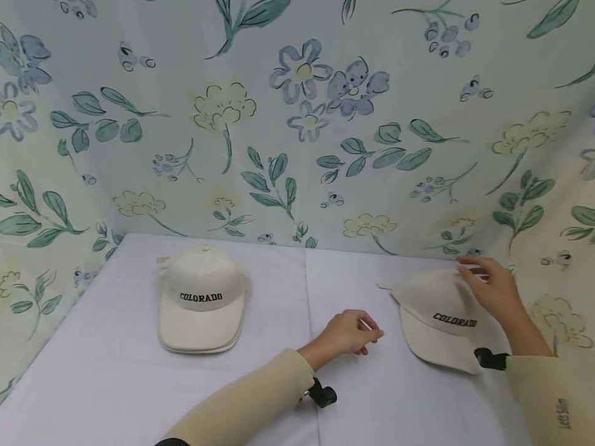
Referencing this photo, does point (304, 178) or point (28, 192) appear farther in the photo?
point (304, 178)

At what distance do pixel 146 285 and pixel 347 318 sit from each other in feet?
1.477

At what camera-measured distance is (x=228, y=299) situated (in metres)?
0.575

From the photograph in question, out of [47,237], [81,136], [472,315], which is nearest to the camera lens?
[47,237]

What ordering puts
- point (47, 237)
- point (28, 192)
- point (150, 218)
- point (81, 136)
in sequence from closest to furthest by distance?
point (28, 192) → point (47, 237) → point (81, 136) → point (150, 218)

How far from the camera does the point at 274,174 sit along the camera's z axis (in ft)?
2.169

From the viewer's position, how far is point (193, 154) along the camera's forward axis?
0.606m

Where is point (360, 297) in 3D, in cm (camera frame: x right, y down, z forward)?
(14.9, 20.0, 72.5)

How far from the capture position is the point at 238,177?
65.4 cm

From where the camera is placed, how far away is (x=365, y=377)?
1.939ft

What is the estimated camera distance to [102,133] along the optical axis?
568 mm

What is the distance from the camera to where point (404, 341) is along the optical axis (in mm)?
639

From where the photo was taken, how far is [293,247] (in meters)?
0.824

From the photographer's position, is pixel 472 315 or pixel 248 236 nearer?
pixel 472 315

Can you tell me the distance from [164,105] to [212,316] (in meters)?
0.470

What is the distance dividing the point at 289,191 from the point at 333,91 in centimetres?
25.6

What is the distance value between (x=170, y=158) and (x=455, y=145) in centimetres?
59.2

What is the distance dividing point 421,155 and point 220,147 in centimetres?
41.6

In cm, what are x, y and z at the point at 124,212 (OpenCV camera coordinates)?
(-45.3, -3.1, 71.8)

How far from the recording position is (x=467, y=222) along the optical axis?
2.531ft

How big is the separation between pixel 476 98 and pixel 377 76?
0.189 m

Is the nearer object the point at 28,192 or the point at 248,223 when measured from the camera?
the point at 28,192

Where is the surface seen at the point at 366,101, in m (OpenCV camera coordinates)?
(0.125, -0.248, 0.553)
